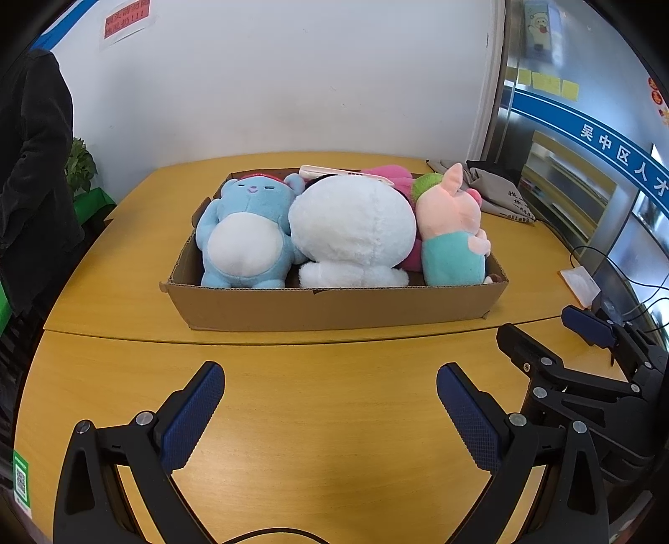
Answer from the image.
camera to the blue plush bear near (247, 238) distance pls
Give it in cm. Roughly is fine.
30 centimeters

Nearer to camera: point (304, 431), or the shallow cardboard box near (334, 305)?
point (304, 431)

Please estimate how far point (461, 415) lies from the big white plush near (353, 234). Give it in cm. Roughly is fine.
22 centimeters

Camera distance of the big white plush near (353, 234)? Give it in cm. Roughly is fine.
27 centimeters

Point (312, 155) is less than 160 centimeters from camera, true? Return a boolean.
true

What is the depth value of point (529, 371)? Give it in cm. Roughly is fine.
10 centimeters

